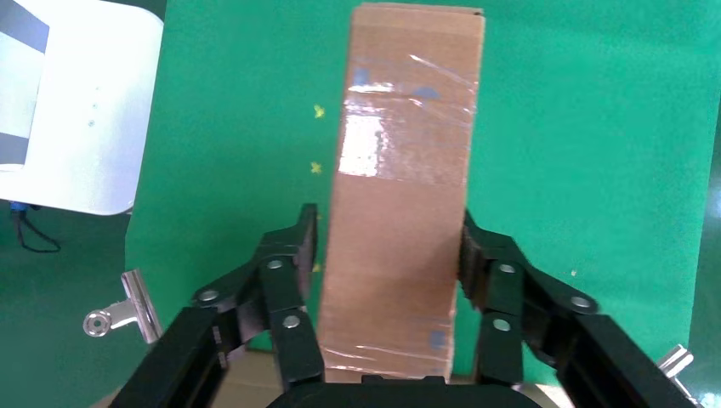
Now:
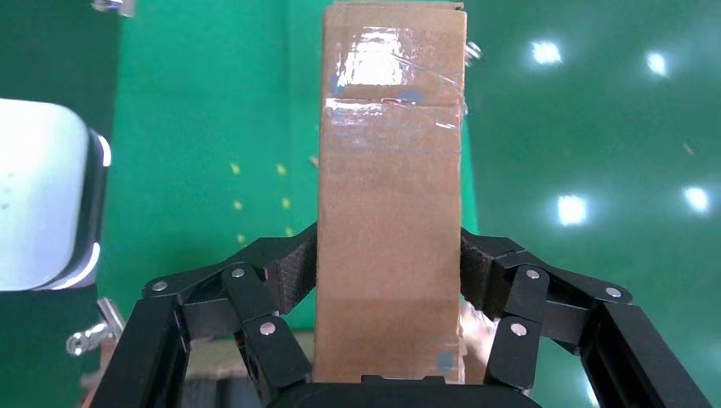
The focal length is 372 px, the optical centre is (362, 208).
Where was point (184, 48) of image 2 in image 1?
out of view
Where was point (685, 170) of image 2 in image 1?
out of view
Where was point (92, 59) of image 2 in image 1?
out of view
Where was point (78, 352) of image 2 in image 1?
[95, 332]
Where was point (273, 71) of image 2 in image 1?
out of view
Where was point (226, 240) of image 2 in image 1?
[284, 215]
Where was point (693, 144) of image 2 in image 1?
out of view
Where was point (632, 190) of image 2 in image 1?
out of view
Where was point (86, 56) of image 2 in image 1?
out of view
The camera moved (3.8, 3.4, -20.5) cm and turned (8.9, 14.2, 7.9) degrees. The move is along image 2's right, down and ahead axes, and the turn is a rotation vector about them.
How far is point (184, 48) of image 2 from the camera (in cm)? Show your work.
Same point in image 1: out of view, so can't triangulate
Depth ~ 58.6 cm
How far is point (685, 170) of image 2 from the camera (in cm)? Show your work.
Same point in image 1: out of view, so can't triangulate
Depth ~ 69.9 cm
